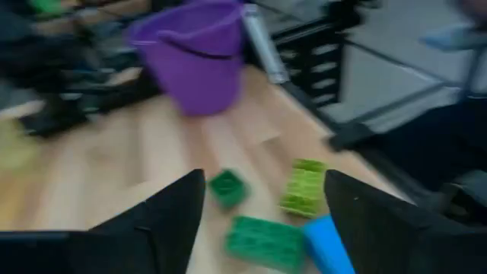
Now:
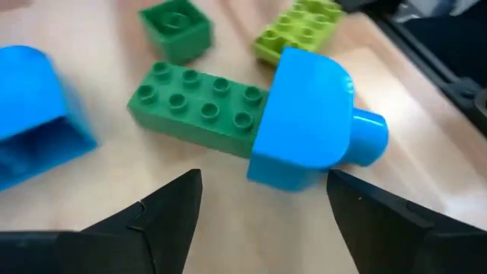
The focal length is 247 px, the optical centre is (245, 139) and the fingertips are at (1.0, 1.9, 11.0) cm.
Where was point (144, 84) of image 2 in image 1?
[233, 232]
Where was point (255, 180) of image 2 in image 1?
out of view
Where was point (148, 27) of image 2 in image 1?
[212, 191]
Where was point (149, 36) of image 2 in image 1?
[213, 195]
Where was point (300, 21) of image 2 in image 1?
[302, 181]
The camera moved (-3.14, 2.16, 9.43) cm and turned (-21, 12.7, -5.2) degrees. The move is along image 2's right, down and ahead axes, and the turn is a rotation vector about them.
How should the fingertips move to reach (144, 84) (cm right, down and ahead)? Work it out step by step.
In image 1: (233, 232)
Lens distortion: small
Corrected for the turn = (233, 232) rotated by (21, -12.7, 5.2) degrees = (174, 135)
Shift in y = 135 - 84 = 51 px
Pixels from centre = 135 - 139 = -4 px
Depth = (focal length × move down - pixels from centre × move ahead) / shift = (247 × 2.16 - (-4) × 9.43) / 51 = (533.52 - (-37.72)) / 51 = 571.24 / 51 = 11.2 cm
Right of the camera = (x - centre x) × depth / focal length = (144 - 245) × 11.2 / 247 = -4.6 cm
Down from the camera = (y - centre y) × depth / focal length = (84 - 139) × 11.2 / 247 = -2.5 cm
From the fingertips = (right, down, depth) - fingertips = (-4.6, -2.5, 11.2) - (1.0, 1.9, 11.0) = (-5.6, -4.4, 0.2) cm
Between the fingers? no
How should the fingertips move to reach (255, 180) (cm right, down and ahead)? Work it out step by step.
In image 1: out of view, so can't triangulate
Depth ≈ 11.3 cm
Right of the camera = (x - centre x) × depth / focal length = (255 - 245) × 11.3 / 247 = 0.5 cm
Down from the camera = (y - centre y) × depth / focal length = (180 - 139) × 11.3 / 247 = 1.9 cm
From the fingertips = (right, down, depth) - fingertips = (0.5, 1.9, 11.3) - (1.0, 1.9, 11.0) = (-0.5, 0.0, 0.3) cm
Between the fingers? yes
